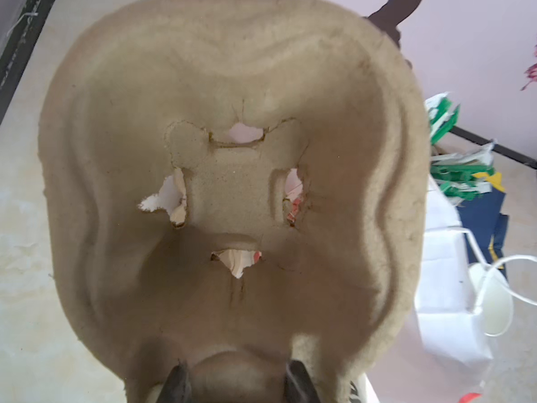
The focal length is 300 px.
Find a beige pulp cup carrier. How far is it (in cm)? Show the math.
Pixel: (181, 67)
Opposite edges: (51, 242), (421, 242)
Span in the image = 421 - 51 = 370 px
Physical span ≈ 10.6 cm
Distance = focal length · physical span / span in the image = 300 · 10.6 / 370 = 8.6 cm
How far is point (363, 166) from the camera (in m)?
0.092
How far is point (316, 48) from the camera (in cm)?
8.3
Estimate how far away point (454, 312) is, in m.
0.288
